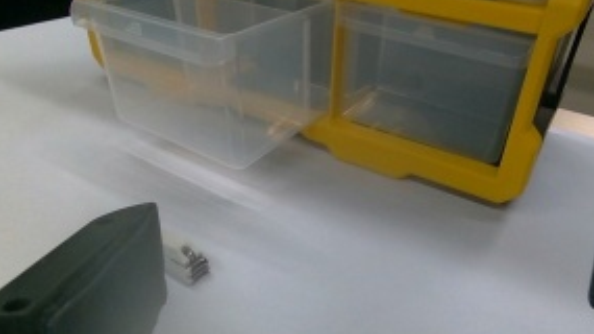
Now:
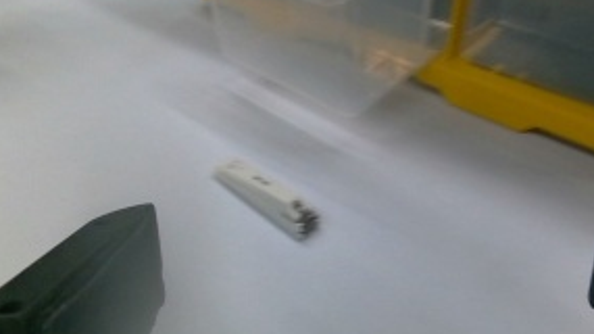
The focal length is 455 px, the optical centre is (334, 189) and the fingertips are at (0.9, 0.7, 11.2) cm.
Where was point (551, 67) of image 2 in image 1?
[420, 124]
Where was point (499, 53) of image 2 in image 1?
[376, 113]
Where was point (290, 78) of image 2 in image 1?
[183, 136]
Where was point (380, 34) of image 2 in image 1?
[264, 95]
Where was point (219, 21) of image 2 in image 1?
[114, 87]
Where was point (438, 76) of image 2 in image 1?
[323, 133]
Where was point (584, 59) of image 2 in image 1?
[442, 115]
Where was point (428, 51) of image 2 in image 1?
[311, 111]
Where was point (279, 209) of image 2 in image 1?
[168, 254]
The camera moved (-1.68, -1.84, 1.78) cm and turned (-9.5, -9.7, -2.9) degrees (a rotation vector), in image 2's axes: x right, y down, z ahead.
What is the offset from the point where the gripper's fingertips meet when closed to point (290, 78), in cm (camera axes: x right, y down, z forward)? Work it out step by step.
In image 1: (183, 136)
Lens distortion: small
With the camera's turn undone = (183, 136) rotated by (9.5, 9.7, 2.9) degrees = (266, 55)
Shift in x = 266 - 290 = -24 px
Pixels from centre = 266 - 334 = -68 px
Depth = (focal length · move right - pixels from centre · move ahead) / shift = (455 · (-1.68) - (-68) · 1.78) / (-24) = (-764.4 - (-121.04)) / (-24) = -643.36 / (-24) = 26.8 cm
Right of the camera = (x - centre x) · depth / focal length = (290 - 334) · 26.8 / 455 = -2.6 cm
Down from the camera = (y - centre y) · depth / focal length = (78 - 189) · 26.8 / 455 = -6.5 cm
From the fingertips = (right, down, depth) - fingertips = (-2.6, -6.5, 26.8) - (0.9, 0.7, 11.2) = (-3.5, -7.2, 15.6) cm
Between the fingers? no
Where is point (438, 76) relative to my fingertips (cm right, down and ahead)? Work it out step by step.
In image 1: (323, 133)
Lens distortion: small
With the camera's turn undone = (323, 133) rotated by (9.5, 9.7, 2.9) degrees = (407, 54)
Shift in x = 407 - 438 = -31 px
Pixels from centre = 407 - 334 = 73 px
Depth = (focal length · move right - pixels from centre · move ahead) / shift = (455 · (-1.68) - 73 · 1.78) / (-31) = (-764.4 - 129.94) / (-31) = -894.34 / (-31) = 28.8 cm
Right of the camera = (x - centre x) · depth / focal length = (438 - 334) · 28.8 / 455 = 6.6 cm
Down from the camera = (y - centre y) · depth / focal length = (76 - 189) · 28.8 / 455 = -7.2 cm
From the fingertips = (right, down, depth) - fingertips = (6.6, -7.2, 28.8) - (0.9, 0.7, 11.2) = (5.7, -7.9, 17.6) cm
Between the fingers? no
